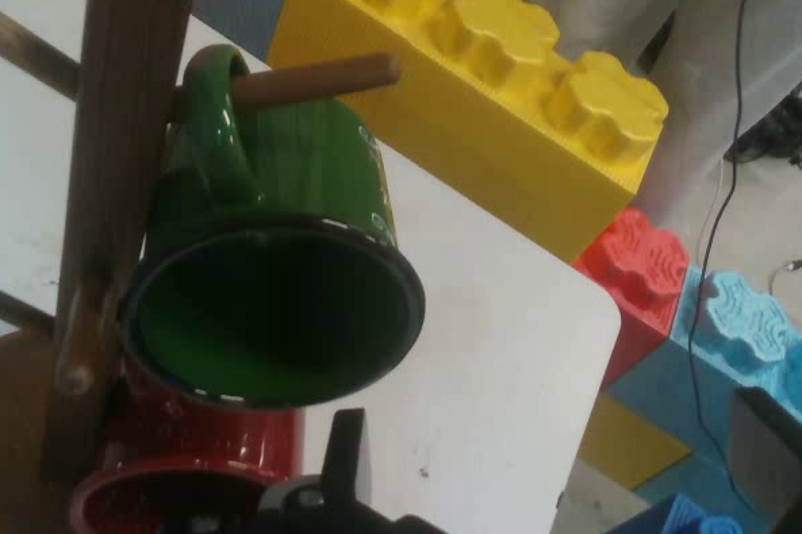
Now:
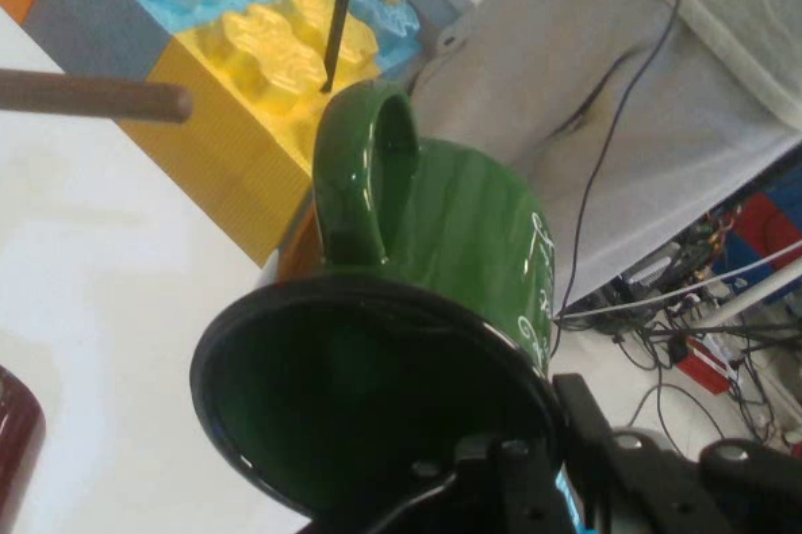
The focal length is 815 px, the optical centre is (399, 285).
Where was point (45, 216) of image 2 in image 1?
hidden
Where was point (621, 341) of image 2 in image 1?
[800, 161]
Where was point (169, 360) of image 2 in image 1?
hidden
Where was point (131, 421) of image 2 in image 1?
hidden
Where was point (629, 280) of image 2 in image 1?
[799, 95]
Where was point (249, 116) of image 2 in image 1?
[381, 27]
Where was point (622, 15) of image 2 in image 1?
out of view
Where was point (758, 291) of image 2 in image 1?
out of view
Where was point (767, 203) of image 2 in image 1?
out of view
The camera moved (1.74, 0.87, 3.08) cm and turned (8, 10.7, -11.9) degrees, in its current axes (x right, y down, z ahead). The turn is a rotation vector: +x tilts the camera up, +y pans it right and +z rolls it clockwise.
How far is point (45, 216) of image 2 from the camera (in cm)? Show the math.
In image 1: hidden, so can't triangulate
Estimated depth ≈ 50.1 cm
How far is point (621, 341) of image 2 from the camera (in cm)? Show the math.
In image 1: (800, 161)
Lens distortion: small
With the camera's turn undone = (800, 161) rotated by (-8, -10.7, 11.9) degrees = (628, 344)
Shift in x = 628 - 621 = 7 px, too small to triangulate
Estimated depth ≈ 203.6 cm
